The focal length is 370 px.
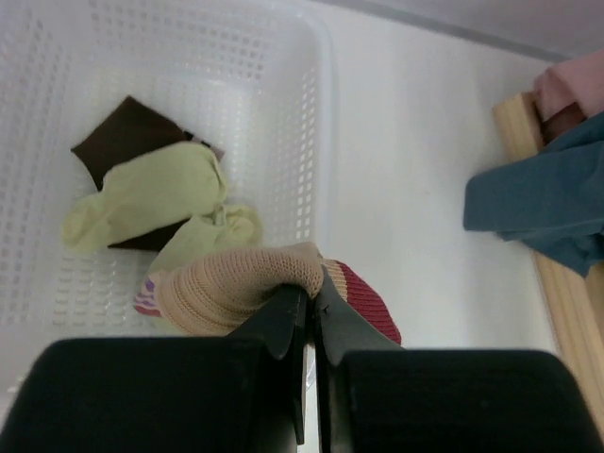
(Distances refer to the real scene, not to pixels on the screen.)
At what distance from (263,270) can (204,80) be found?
0.334 meters

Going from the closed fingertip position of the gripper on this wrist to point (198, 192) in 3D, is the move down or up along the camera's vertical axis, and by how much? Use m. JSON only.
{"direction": "up", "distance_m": 0.052}

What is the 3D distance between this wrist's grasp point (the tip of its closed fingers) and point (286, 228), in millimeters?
199

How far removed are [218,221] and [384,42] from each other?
343mm

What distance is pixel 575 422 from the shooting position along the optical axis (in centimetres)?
2.9

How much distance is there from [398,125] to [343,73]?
98 millimetres

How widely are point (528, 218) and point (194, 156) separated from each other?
373 mm

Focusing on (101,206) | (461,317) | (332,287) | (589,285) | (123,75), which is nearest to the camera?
(332,287)

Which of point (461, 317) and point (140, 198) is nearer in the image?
point (140, 198)

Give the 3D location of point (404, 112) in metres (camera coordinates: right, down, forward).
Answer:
(0.130, -0.152, 0.490)

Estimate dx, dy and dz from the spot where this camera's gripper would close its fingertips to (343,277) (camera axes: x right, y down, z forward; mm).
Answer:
(13, 1, -2)

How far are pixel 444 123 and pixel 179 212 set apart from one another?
14.73 inches

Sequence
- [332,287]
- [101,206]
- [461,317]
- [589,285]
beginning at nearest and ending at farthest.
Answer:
[332,287]
[101,206]
[461,317]
[589,285]

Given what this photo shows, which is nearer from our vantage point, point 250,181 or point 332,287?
point 332,287

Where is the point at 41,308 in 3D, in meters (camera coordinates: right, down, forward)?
(-0.233, 0.071, 0.321)

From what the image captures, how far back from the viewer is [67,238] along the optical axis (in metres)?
0.320

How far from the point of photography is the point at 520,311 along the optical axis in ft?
1.631

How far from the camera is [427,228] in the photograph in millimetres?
471

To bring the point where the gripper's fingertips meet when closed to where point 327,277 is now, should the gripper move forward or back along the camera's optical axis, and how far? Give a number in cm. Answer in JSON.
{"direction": "back", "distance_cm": 2.1}

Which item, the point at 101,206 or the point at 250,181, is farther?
the point at 250,181

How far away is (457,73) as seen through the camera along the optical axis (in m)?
0.529

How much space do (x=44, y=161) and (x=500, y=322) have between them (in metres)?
0.550

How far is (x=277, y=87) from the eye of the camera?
1.252ft

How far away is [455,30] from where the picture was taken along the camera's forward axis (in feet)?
1.789

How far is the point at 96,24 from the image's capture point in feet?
1.126

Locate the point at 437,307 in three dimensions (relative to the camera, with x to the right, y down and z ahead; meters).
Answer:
(0.163, 0.100, 0.458)

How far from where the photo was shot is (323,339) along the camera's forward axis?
0.255 ft
